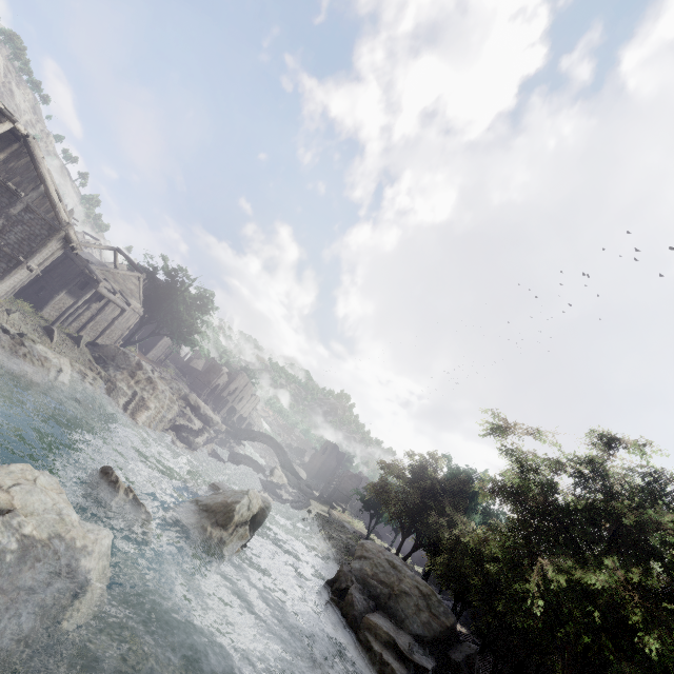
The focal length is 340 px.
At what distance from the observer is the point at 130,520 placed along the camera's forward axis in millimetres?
13148

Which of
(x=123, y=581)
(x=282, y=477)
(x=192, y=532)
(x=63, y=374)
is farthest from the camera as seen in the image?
(x=282, y=477)

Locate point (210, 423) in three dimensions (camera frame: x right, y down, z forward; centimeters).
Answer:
(-1692, 1159, 4494)

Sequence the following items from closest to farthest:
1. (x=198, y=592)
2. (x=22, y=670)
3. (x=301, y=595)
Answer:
(x=22, y=670)
(x=198, y=592)
(x=301, y=595)

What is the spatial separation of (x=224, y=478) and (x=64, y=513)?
2504cm

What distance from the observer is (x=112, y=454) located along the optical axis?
65.0ft

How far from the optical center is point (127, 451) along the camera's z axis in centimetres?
2203

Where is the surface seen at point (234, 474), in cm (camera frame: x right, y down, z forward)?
(-1176, 1574, 3859)

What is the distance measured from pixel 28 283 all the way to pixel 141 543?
27015 mm

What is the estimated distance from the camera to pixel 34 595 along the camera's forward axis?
24.2 feet

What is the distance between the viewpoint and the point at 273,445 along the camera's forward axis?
58812 millimetres

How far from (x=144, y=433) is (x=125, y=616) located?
20778 millimetres

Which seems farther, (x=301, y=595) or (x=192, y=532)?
(x=301, y=595)

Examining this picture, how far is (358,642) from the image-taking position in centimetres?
1527

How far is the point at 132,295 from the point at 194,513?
89.9ft

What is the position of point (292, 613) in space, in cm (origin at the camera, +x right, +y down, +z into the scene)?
(-212, 1312, 1599)

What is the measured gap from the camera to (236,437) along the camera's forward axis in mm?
58438

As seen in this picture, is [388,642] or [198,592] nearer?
[198,592]

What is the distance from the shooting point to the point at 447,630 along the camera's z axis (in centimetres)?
1741

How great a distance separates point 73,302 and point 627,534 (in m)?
37.1

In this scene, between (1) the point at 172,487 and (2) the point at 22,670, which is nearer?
(2) the point at 22,670

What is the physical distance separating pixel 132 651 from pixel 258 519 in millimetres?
10531

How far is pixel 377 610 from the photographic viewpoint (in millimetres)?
18031
